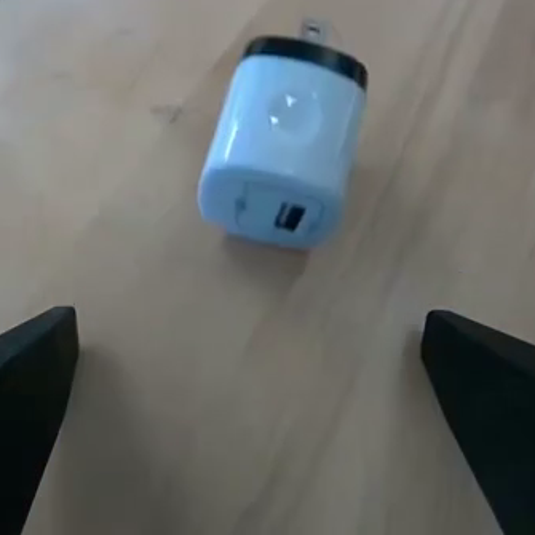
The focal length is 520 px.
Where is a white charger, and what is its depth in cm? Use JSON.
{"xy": [285, 142], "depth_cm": 10.5}
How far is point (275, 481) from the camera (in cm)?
10.6
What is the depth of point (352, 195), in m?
0.134
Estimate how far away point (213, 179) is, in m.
0.110
